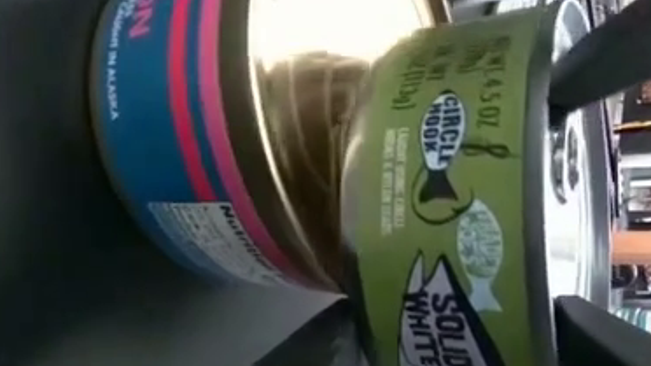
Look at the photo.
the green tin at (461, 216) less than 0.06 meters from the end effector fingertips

yes

